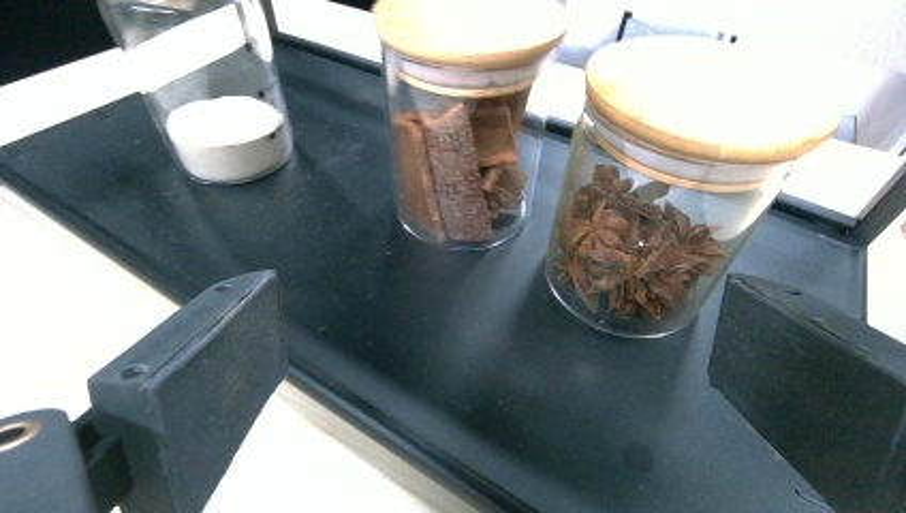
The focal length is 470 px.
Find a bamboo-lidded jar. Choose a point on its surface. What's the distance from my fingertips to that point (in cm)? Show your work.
Where the fingertips would meet: pixel (489, 284), depth: about 11.2 cm
Bamboo-lidded jar: pixel (466, 48), depth: about 13.9 cm
Ahead = object depth - fingertip depth = 13.9 - 11.2 = 2.7 cm
Right of the fingertips: about -0.4 cm
Down from the fingertips: about -6.9 cm
Total distance = sqrt(ahead^2 + right^2 + down^2) = sqrt(2.7^2 + (-0.4)^2 + (-6.9)^2) = 7.4 cm
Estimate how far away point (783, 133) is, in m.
0.115
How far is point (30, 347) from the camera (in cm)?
17.5
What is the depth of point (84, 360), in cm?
17.2
